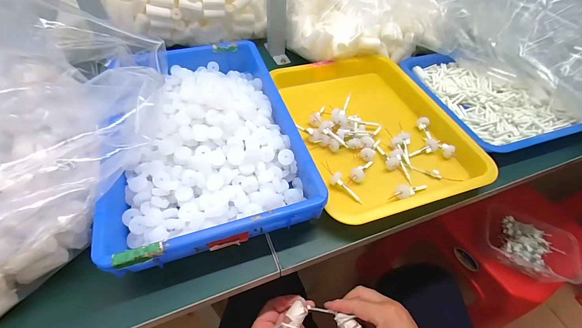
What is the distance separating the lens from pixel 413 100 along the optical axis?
510mm

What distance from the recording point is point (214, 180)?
35.6cm

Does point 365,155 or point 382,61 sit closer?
point 365,155

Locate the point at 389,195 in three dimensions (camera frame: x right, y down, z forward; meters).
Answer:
(0.135, 0.042, 0.394)

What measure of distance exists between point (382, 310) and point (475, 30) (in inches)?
20.52

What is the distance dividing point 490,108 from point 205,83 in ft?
1.61

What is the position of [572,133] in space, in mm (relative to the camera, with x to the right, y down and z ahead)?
(476, -51, 488)

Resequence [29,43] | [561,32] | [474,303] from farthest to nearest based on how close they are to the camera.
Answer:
[474,303], [561,32], [29,43]

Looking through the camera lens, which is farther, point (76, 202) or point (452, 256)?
point (452, 256)

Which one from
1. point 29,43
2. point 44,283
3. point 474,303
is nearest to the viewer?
point 44,283

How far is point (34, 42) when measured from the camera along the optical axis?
352 millimetres

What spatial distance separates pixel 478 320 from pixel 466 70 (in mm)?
549

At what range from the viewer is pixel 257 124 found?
0.41 m

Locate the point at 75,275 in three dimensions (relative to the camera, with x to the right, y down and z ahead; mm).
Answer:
(-238, 123, 318)

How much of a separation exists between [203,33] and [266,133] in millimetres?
312

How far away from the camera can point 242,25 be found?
580 mm

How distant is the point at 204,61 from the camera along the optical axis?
20.47 inches

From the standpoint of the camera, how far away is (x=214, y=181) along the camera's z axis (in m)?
0.36

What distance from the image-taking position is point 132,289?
335 millimetres

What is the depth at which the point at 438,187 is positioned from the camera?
1.339ft

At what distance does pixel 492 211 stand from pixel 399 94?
13.50 inches

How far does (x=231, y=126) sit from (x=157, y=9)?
0.29 meters

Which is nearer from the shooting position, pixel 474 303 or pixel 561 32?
pixel 561 32
